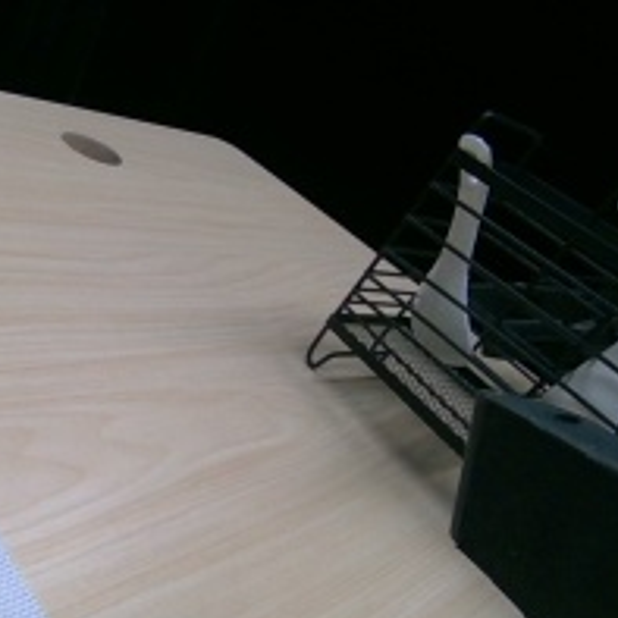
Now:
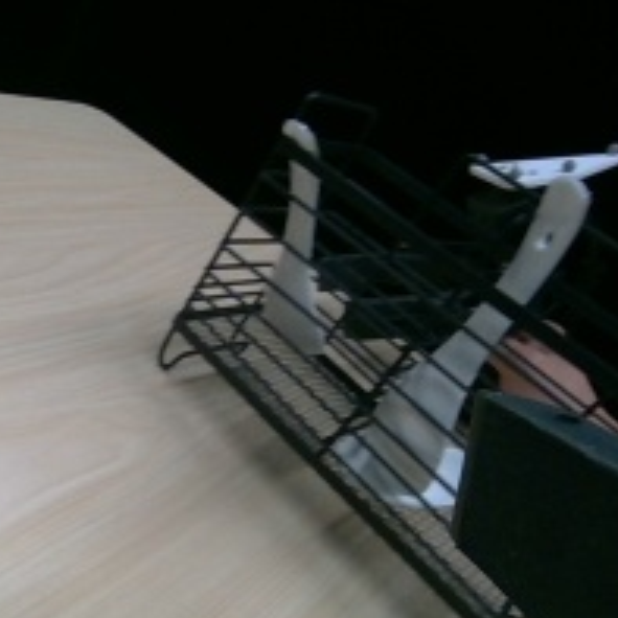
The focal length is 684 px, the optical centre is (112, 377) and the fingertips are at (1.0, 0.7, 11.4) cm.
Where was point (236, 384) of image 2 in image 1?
[390, 379]
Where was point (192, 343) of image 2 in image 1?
[346, 342]
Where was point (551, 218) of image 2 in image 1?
out of view
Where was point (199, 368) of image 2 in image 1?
[343, 371]
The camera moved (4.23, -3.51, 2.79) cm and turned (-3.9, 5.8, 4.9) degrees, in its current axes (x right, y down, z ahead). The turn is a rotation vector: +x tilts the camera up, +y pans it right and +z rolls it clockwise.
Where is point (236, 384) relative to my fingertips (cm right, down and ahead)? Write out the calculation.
Same point in image 1: (390, 379)
Lens distortion: small
Corrected for the turn = (390, 379) rotated by (3.9, -5.8, -4.9) degrees = (310, 313)
Shift in x = 310 - 236 = 74 px
Pixels from centre = 310 - 112 = 198 px
Depth = (focal length * move right - pixels from centre * move ahead) / shift = (684 * 4.23 - 198 * 2.79) / 74 = (2893.32 - 552.42) / 74 = 2340.9 / 74 = 31.6 cm
Right of the camera = (x - centre x) * depth / focal length = (236 - 112) * 31.6 / 684 = 5.7 cm
Down from the camera = (y - centre y) * depth / focal length = (384 - 377) * 31.6 / 684 = 0.3 cm
From the fingertips = (right, down, depth) - fingertips = (5.7, 0.3, 31.6) - (1.0, 0.7, 11.4) = (4.7, -0.4, 20.2) cm
Is that point where the fingertips would close? no
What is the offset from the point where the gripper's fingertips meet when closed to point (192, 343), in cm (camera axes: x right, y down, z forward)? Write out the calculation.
Same point in image 1: (346, 342)
Lens distortion: small
Corrected for the turn = (346, 342) rotated by (3.9, -5.8, -4.9) degrees = (267, 280)
Shift in x = 267 - 192 = 75 px
Pixels from centre = 267 - 112 = 155 px
Depth = (focal length * move right - pixels from centre * move ahead) / shift = (684 * 4.23 - 155 * 2.79) / 75 = (2893.32 - 432.45) / 75 = 2460.87 / 75 = 32.8 cm
Right of the camera = (x - centre x) * depth / focal length = (192 - 112) * 32.8 / 684 = 3.8 cm
Down from the camera = (y - centre y) * depth / focal length = (343 - 377) * 32.8 / 684 = -1.6 cm
From the fingertips = (right, down, depth) - fingertips = (3.8, -1.6, 32.8) - (1.0, 0.7, 11.4) = (2.8, -2.3, 21.4) cm
Is that point where the fingertips would close? no
